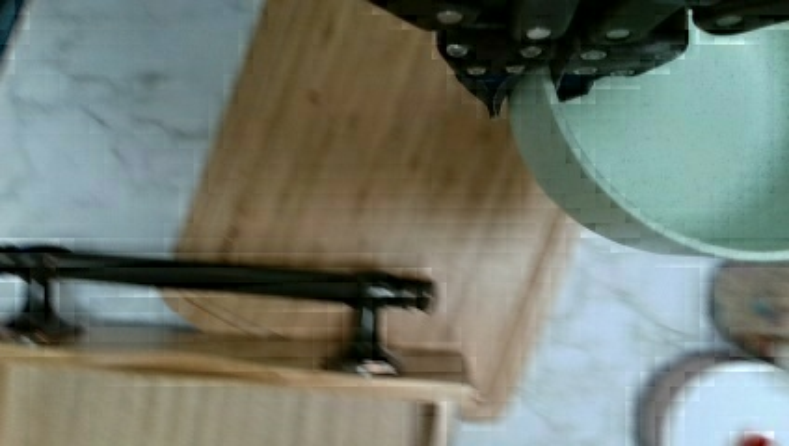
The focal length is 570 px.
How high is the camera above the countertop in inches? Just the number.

18.3

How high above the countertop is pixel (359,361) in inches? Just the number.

4.0

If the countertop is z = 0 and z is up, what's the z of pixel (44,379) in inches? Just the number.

1.2

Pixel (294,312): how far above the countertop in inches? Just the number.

0.6

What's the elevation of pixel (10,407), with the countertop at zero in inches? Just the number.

1.2

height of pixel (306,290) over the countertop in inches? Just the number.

3.4

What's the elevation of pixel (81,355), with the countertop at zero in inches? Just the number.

4.3

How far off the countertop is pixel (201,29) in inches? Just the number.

0.0

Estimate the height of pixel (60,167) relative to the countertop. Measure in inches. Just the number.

0.0

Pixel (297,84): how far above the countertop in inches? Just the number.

0.8

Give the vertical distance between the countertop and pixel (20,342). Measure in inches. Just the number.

4.1

